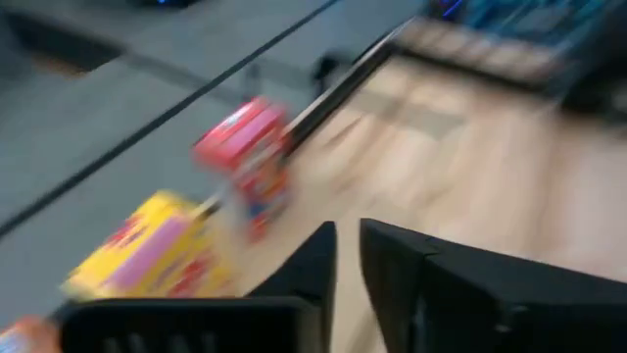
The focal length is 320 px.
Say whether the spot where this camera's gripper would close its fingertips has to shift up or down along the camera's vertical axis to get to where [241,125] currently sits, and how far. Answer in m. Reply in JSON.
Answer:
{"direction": "up", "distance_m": 0.065}

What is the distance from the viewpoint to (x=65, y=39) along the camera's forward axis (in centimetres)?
246.3

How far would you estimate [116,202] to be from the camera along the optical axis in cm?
146.0

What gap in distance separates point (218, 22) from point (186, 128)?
139.4 cm

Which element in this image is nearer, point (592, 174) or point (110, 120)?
point (592, 174)

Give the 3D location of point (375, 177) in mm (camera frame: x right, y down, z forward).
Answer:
(84, -3, 449)

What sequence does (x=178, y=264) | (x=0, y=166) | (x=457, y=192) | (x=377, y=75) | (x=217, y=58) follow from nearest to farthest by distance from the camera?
(x=178, y=264) < (x=457, y=192) < (x=377, y=75) < (x=0, y=166) < (x=217, y=58)

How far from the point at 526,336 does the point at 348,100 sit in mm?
559

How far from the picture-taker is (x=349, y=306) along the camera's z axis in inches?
11.20

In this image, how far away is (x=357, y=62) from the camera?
24.43 inches

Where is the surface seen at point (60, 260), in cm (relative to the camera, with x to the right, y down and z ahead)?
(-103.1, 32.4, 126.3)

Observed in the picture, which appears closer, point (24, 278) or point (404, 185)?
point (404, 185)

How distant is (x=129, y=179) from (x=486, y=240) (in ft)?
5.313

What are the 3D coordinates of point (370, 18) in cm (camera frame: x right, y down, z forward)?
(48.5, -143.8, 280.7)

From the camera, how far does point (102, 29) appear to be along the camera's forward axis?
8.482 ft

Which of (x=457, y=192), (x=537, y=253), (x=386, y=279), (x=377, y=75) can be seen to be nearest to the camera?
(x=386, y=279)

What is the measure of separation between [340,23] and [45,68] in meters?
2.247

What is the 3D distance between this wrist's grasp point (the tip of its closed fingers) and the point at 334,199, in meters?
0.257

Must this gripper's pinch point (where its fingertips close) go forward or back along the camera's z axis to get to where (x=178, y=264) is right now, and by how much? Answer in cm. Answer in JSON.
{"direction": "forward", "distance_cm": 10.0}

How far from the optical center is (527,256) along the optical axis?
1.207ft

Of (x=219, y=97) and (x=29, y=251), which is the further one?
(x=219, y=97)

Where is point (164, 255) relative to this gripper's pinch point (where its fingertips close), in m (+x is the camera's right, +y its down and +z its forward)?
(-0.104, 0.028, 0.086)

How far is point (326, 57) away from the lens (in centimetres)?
60.5

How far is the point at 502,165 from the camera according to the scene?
46.5 centimetres

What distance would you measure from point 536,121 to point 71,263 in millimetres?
1594

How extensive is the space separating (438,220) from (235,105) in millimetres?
1767

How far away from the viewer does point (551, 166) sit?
462 millimetres
